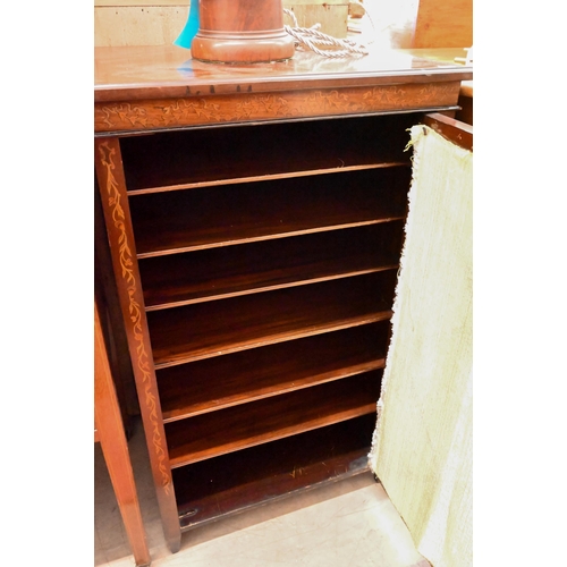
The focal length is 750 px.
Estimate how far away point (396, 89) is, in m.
1.27
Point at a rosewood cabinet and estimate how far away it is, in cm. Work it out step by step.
Location: (257, 259)
Edges: (237, 510), (271, 65)
Apparent size = √((271 − 237)² + (510 − 65)²) = 446 px
Actual size ≈ 88.0 cm
Depth = focal length × actual size ÷ apparent size = 750 × 88.0 ÷ 446 = 148.0 cm
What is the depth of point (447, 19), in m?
1.75
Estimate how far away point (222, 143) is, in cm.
144.5
